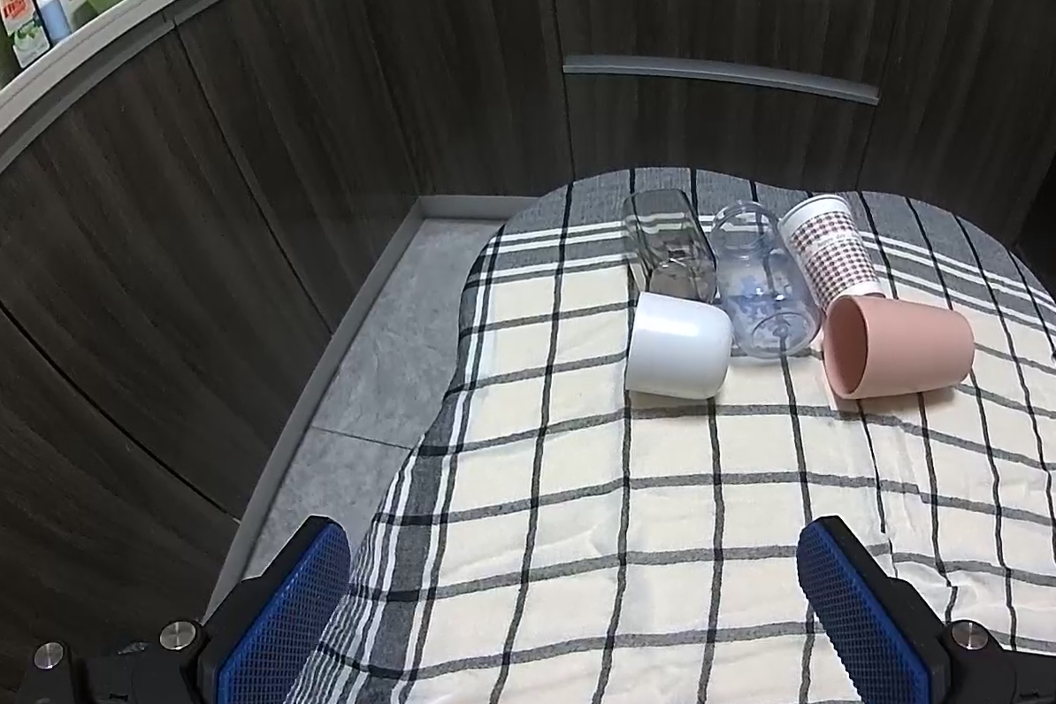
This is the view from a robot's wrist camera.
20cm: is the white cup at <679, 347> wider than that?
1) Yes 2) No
2
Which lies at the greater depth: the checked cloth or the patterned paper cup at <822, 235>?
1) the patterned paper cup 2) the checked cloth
1
